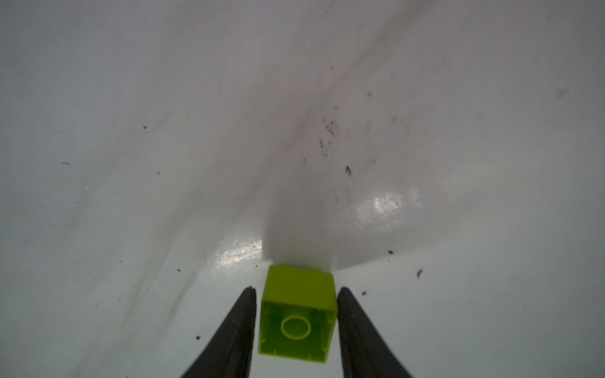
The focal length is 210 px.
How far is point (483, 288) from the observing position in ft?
0.351

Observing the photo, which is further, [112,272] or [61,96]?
[112,272]

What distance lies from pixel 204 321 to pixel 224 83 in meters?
0.123

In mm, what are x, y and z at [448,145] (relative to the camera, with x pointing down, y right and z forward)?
(-14, 62, 86)

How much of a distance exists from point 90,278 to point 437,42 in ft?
0.646

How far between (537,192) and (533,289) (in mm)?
51

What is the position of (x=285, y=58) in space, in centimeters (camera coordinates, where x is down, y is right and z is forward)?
(-4.3, -0.4, 8.0)

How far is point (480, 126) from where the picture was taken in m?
0.083

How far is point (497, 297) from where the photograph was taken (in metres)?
0.108

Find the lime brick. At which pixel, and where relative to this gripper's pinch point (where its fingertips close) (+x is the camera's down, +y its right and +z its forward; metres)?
[298,314], offset (0.001, 0.000, -0.007)

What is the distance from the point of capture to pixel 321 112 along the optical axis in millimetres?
85

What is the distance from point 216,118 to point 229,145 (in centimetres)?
1.1

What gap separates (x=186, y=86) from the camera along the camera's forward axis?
3.32 inches

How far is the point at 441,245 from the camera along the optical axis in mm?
101

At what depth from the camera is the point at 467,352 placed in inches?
4.80

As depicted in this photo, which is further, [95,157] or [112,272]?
[112,272]

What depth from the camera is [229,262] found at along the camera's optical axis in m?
0.111

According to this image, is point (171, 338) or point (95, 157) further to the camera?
point (171, 338)
